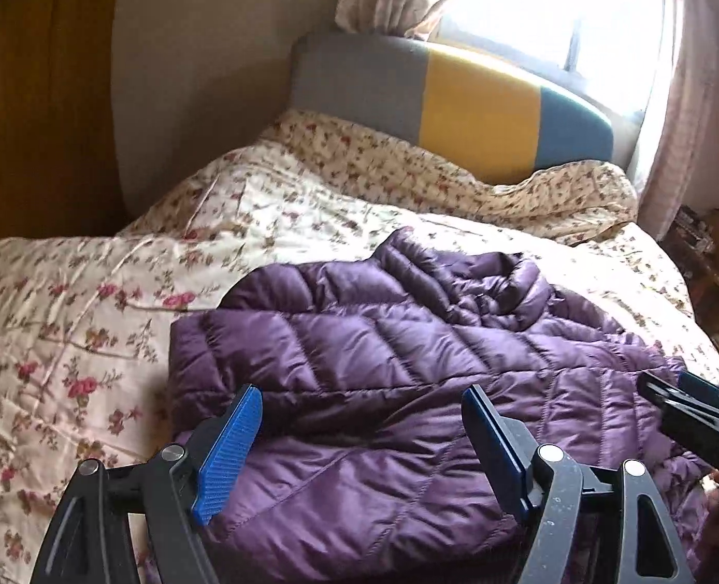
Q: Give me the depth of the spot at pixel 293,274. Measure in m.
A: approx. 0.238 metres
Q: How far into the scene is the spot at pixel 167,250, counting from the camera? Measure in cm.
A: approx. 30.8 centimetres
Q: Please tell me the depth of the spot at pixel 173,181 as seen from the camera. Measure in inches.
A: approx. 46.0 inches
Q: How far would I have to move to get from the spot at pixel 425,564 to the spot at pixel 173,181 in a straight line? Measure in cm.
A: approx. 149.1 centimetres
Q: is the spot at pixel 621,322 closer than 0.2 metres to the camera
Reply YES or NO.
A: NO
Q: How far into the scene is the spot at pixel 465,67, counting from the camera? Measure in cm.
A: approx. 72.0 centimetres
